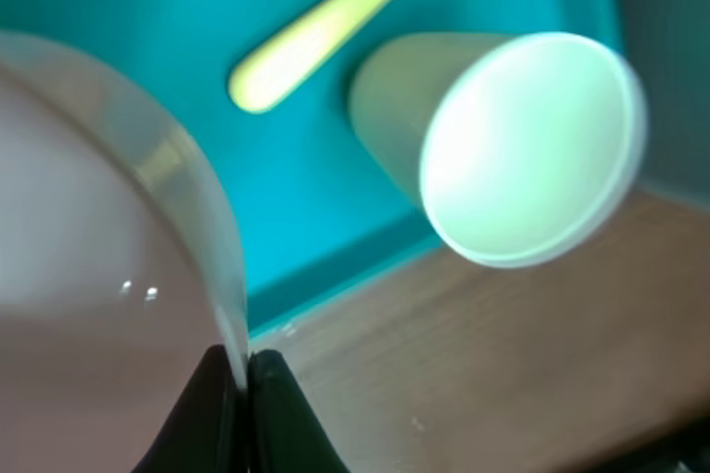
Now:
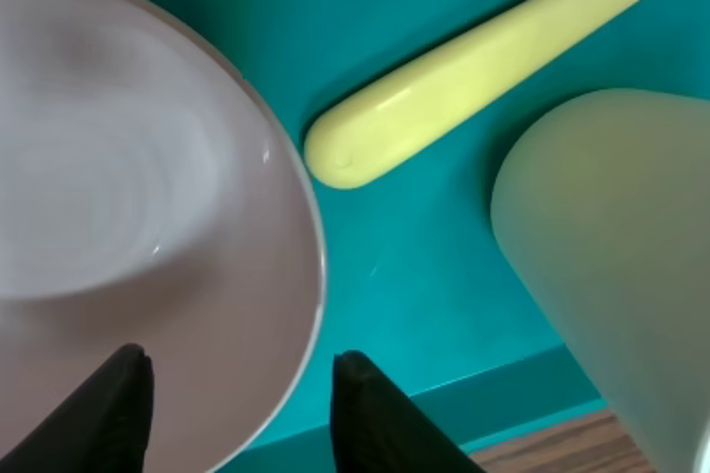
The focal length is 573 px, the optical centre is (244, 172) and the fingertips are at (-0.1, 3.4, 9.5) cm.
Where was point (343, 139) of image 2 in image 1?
[250, 80]
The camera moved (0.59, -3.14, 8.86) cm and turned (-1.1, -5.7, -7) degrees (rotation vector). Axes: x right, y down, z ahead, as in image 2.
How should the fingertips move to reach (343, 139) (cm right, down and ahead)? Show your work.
Match in image 1: (250, 80)
Lens distortion: small
With the camera's turn undone = (250, 80) rotated by (1.1, 5.7, 7) degrees = (319, 73)
Disparity in y = 73 - 139 = -66 px
Pixels from centre = 73 - 172 = -99 px
Depth = (focal length * move down - pixels from centre * move ahead) / disparity = (573 * (-3.14) - (-99) * 8.86) / (-66) = (-1799.22 - (-877.14)) / (-66) = -922.08 / (-66) = 14.0 cm
Right of the camera = (x - centre x) * depth / focal length = (343 - 244) * 14.0 / 573 = 2.4 cm
Down from the camera = (y - centre y) * depth / focal length = (139 - 172) * 14.0 / 573 = -0.8 cm
From the fingertips = (right, down, depth) - fingertips = (2.4, -0.8, 14.0) - (-0.1, 3.4, 9.5) = (2.5, -4.2, 4.5) cm
Between the fingers? no
